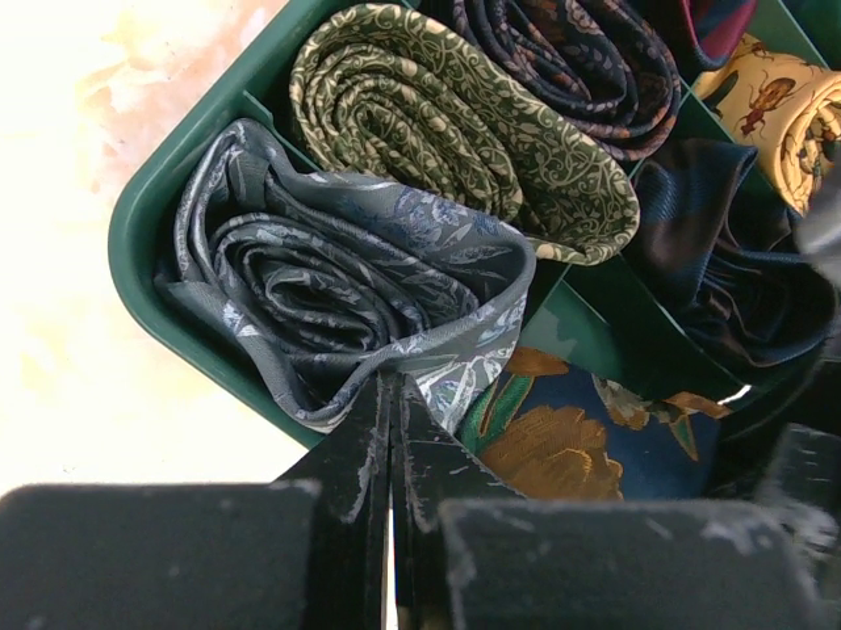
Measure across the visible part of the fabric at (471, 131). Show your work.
Physical size ≈ 11.0 cm
Endpoints: (296, 60), (635, 199)
Size in the image = √((635 - 296)² + (199 - 60)²) = 366 px
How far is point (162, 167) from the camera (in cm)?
14.4
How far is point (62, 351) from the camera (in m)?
0.206
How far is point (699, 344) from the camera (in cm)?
23.5
